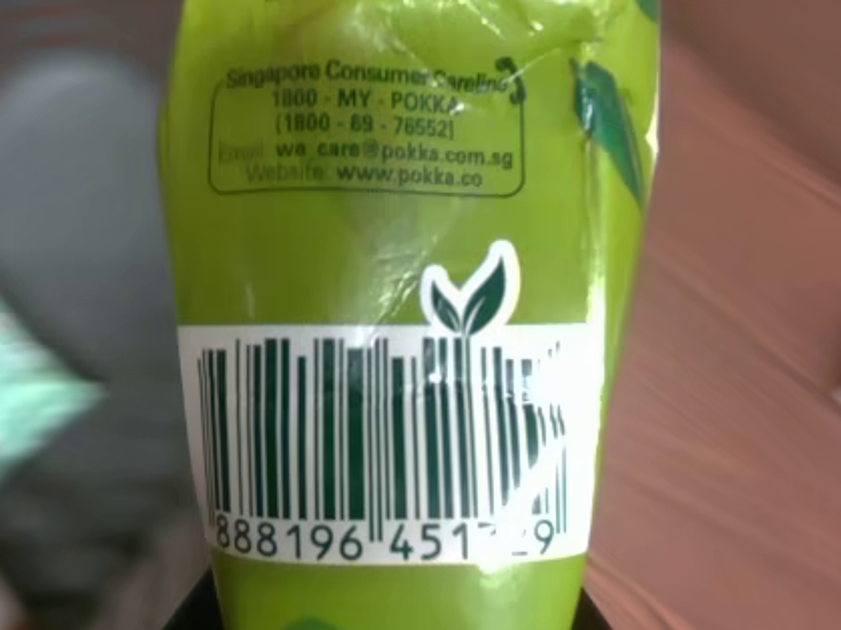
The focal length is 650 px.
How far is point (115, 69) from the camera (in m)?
0.39
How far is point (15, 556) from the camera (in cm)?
34.6
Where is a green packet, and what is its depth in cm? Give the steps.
Position in the image: (410, 121)
Edges: (179, 321), (623, 321)
Apparent size = 623 - 179 = 444 px
Real size ≈ 5.0 cm
Distance = focal length × real size / apparent size = 650 × 5.0 / 444 = 7.3 cm
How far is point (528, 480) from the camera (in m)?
0.06
